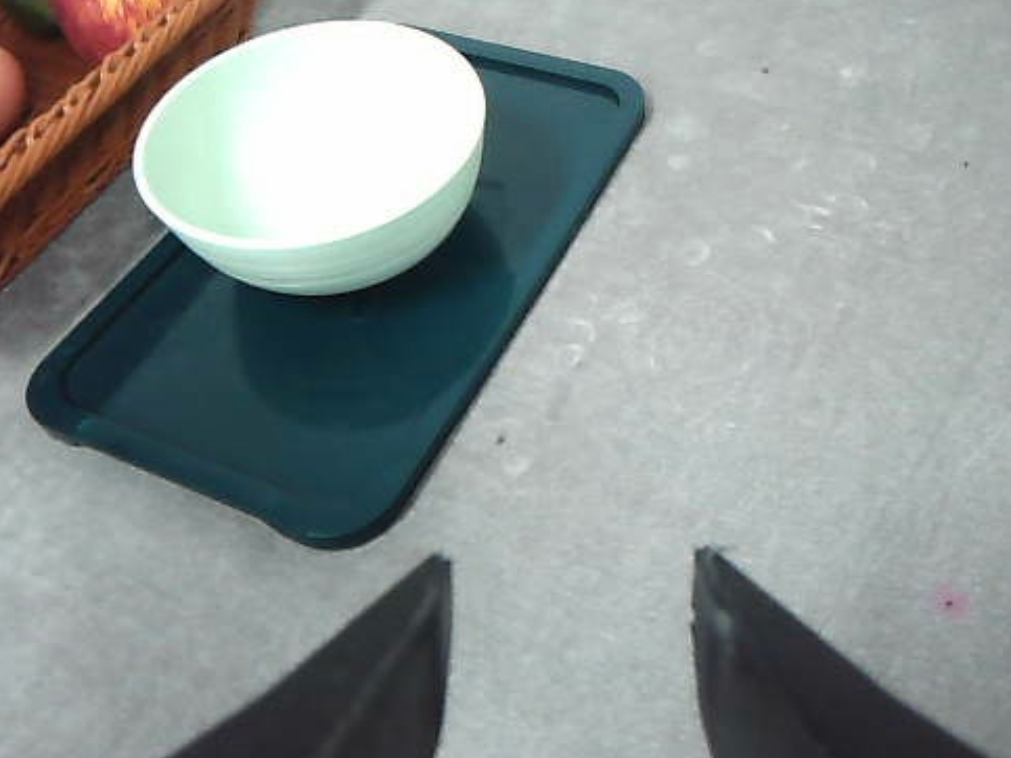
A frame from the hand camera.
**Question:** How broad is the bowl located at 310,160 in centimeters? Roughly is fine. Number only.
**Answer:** 13

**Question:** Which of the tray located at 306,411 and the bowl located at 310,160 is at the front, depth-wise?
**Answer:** tray

